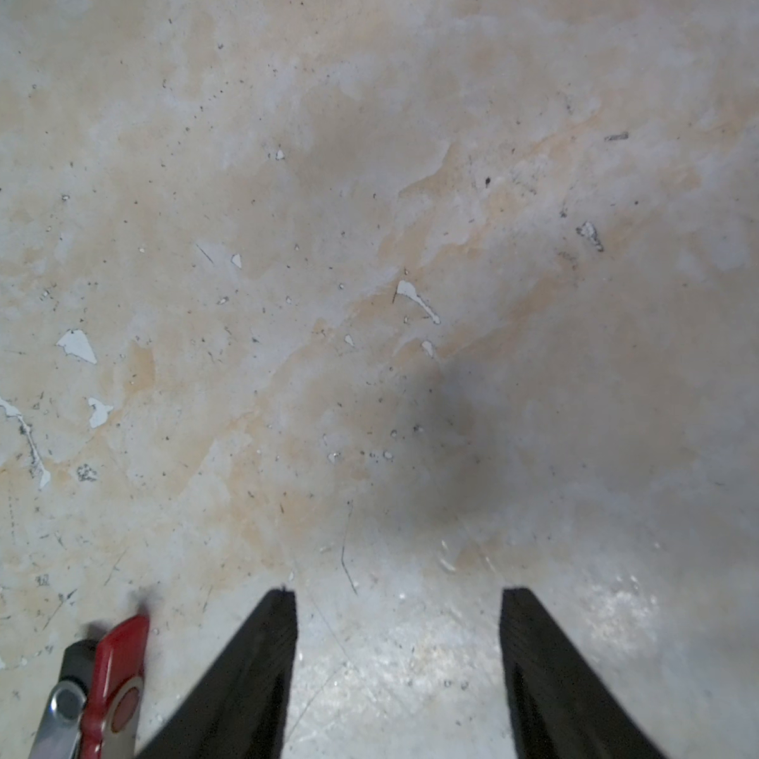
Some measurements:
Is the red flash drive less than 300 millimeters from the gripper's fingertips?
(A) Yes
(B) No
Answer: (A)
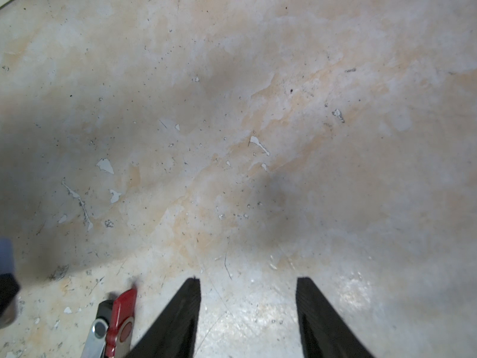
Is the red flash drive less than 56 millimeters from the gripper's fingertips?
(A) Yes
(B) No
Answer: (B)
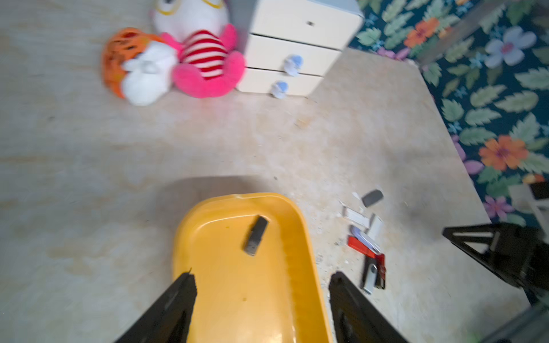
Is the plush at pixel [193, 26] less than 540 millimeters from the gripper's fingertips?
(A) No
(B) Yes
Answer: (B)
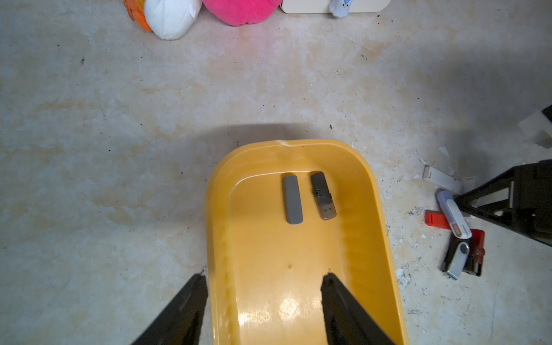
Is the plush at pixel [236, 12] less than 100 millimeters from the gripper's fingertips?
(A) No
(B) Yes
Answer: (A)
